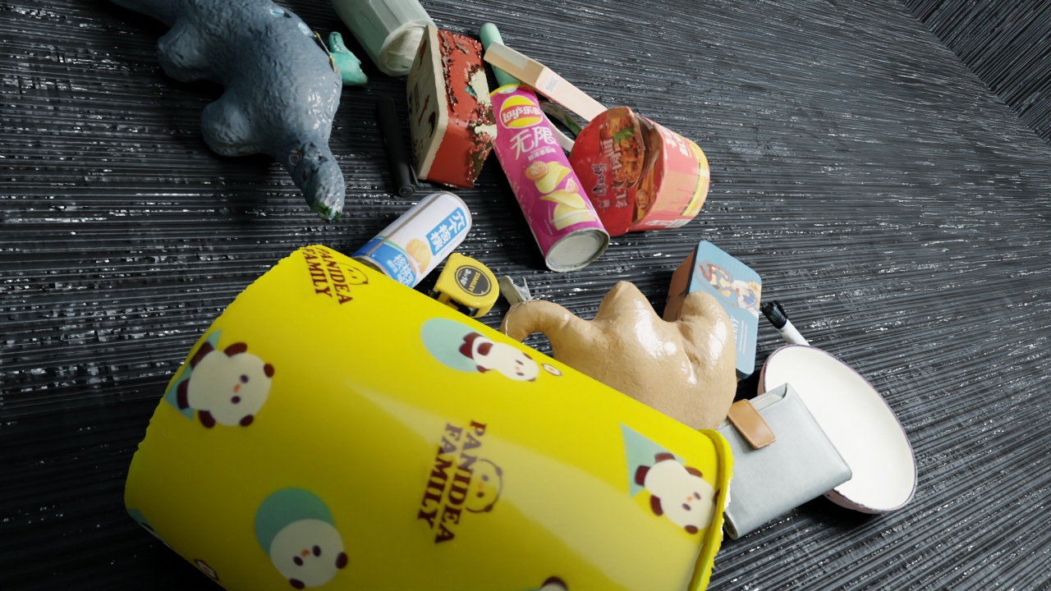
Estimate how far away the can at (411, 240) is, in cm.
65.5
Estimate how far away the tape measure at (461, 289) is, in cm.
67.1
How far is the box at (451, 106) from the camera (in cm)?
78.6
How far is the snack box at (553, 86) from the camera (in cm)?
88.8
